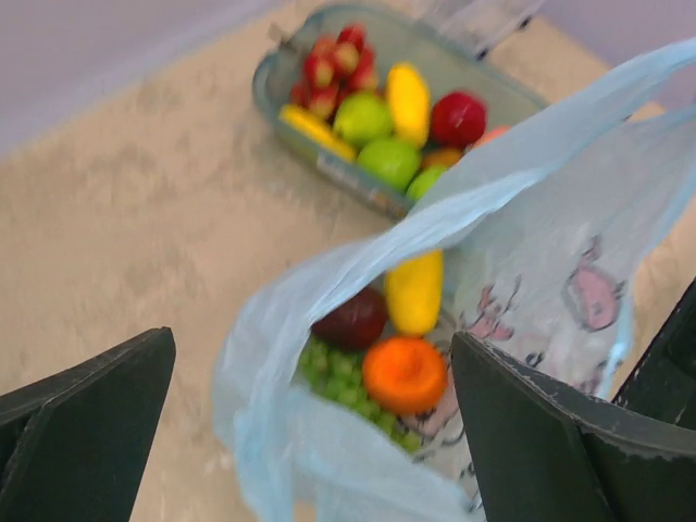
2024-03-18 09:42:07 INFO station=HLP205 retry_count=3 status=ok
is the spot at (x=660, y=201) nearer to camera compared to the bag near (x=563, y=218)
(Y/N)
Y.
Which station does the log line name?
The log line names station HLP205.
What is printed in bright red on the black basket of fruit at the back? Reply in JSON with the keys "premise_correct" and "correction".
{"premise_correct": false, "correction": "The fruit container at the back is not black; it is a translucent grey-green bin, and no bright red print can be seen on it."}
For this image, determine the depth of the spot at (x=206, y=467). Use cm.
44.6 cm.
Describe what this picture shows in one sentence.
A dark gripper reaches toward an open, pale blue-edged bag holding colorful fruit on a tan surface, with a bin of more fruit behind it.
